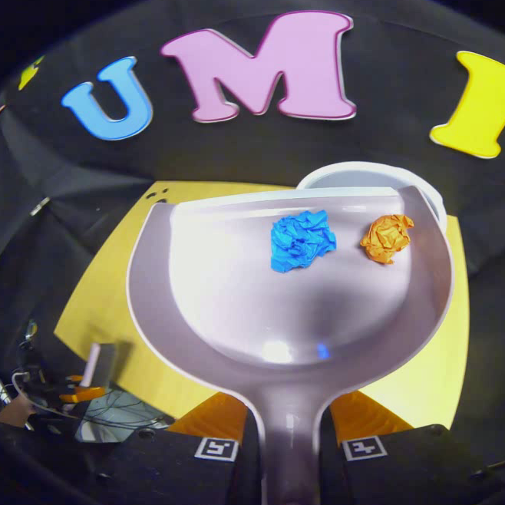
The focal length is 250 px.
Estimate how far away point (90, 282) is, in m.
0.385
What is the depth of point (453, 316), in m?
0.282
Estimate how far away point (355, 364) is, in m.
0.128
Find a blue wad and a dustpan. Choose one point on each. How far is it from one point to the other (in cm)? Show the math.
Blue wad: at (302, 240), depth ≈ 16.7 cm
Dustpan: at (286, 295), depth ≈ 16.2 cm
Difference across the image ≈ 4.4 cm
Depth difference = 16.7 − 16.2 = 0.5 cm
Straight-line distance = √(difference across the image² + depth difference²) = √(4.4² + 0.5²) = 4.4 cm
